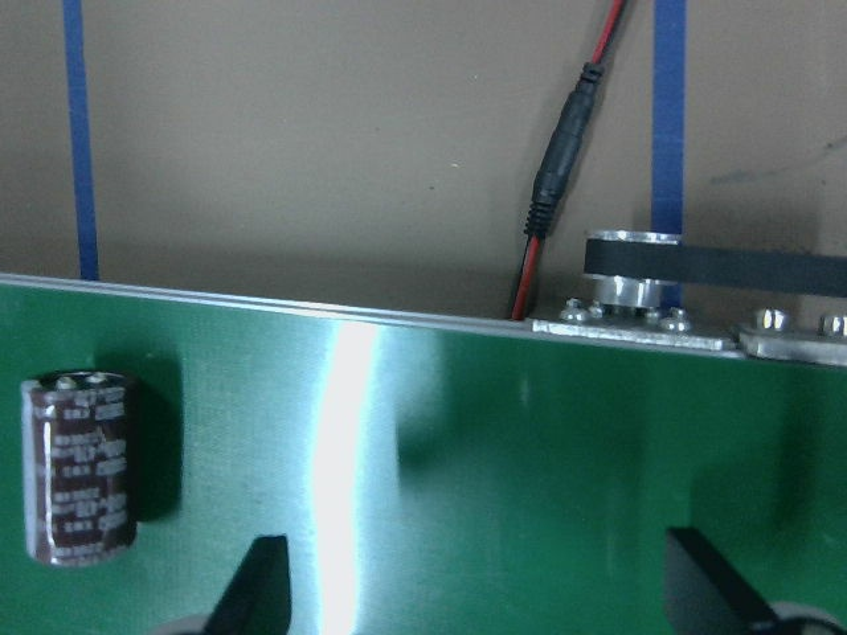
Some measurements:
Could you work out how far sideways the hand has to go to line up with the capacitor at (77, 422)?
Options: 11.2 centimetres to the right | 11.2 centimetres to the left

11.2 centimetres to the left

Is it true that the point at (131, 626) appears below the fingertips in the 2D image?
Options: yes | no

yes

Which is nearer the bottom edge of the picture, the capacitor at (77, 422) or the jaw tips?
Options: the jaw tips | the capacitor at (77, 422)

the jaw tips

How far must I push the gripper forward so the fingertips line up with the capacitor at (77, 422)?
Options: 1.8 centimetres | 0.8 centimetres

1.8 centimetres

